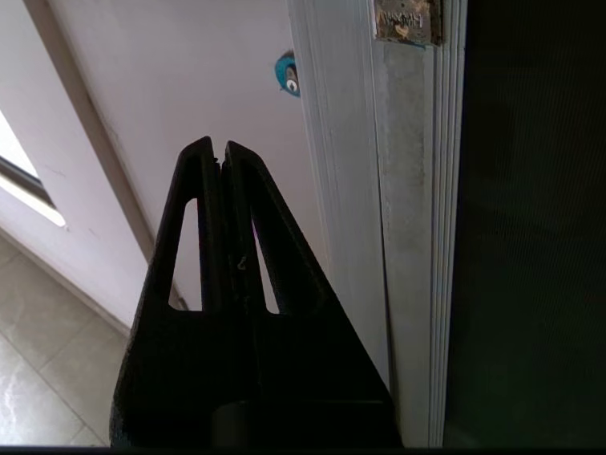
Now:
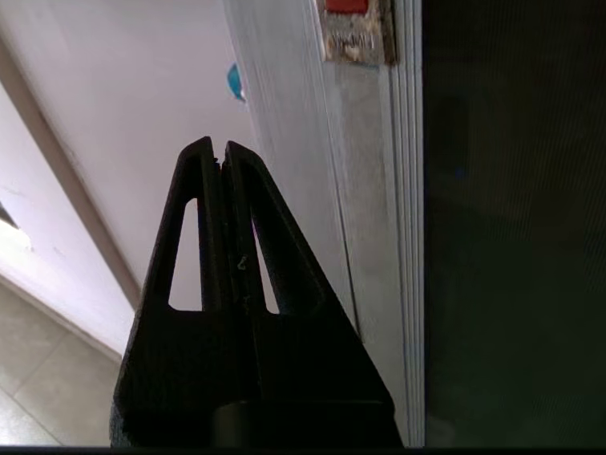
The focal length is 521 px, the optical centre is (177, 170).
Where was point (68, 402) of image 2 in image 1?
[91, 382]
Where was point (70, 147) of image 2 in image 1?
[114, 130]
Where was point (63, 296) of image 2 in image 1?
[94, 278]
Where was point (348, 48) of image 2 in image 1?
[398, 27]
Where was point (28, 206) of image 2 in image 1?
[67, 187]
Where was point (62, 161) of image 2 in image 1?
[105, 144]
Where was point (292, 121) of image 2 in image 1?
[339, 97]
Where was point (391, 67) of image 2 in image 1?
[437, 46]
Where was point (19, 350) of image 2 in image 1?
[47, 328]
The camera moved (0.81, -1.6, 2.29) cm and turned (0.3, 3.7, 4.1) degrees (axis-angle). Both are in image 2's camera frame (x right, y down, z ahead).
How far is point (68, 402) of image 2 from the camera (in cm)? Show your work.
Same point in image 1: (91, 382)
Lens distortion: small
With the camera's turn undone = (91, 382) rotated by (-0.3, -3.7, -4.1) degrees = (72, 395)
Disparity in y = 395 - 402 = -7 px, too small to triangulate
Depth ≈ 169.2 cm
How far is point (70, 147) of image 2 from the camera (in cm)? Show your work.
Same point in image 1: (114, 130)
Lens distortion: small
With the camera's turn undone = (114, 130) rotated by (-0.3, -3.7, -4.1) degrees = (77, 138)
Disparity in y = 138 - 147 = -9 px, too small to triangulate
Depth ≈ 91.6 cm
